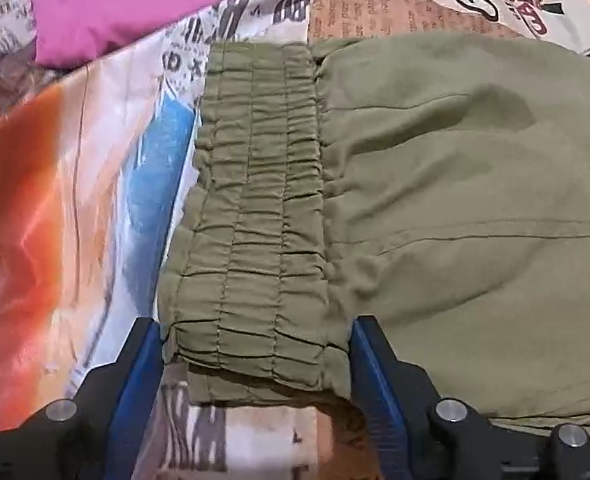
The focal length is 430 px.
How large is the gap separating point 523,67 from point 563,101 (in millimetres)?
42

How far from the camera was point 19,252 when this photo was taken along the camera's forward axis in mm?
198

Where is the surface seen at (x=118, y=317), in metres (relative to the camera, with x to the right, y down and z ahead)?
(-0.083, 0.038, 0.190)

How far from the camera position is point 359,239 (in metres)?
0.139

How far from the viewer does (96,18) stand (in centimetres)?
29.5

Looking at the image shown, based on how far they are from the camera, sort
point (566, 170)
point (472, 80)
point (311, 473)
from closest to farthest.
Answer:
point (311, 473), point (566, 170), point (472, 80)

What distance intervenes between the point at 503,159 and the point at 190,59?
8.41 inches

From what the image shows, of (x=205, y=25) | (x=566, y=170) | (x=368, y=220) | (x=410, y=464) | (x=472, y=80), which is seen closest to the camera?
(x=410, y=464)

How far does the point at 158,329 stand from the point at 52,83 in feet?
0.813

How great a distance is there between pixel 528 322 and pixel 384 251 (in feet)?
0.181

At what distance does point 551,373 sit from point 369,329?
0.223 feet

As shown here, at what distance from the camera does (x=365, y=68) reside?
0.636 ft

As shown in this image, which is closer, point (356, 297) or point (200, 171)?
point (356, 297)

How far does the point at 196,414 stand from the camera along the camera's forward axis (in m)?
0.131

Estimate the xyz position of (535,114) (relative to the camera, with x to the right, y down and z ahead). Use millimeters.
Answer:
(137, -68, 209)

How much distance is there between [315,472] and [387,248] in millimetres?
74

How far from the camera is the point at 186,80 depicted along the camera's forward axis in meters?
0.272

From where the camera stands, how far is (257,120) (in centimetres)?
17.1

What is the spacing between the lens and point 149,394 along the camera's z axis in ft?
0.325

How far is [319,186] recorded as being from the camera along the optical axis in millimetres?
150

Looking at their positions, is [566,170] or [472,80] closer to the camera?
[566,170]

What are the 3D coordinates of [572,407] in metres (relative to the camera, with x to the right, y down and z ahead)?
(0.091, 0.055, 0.111)

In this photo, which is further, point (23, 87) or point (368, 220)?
point (23, 87)
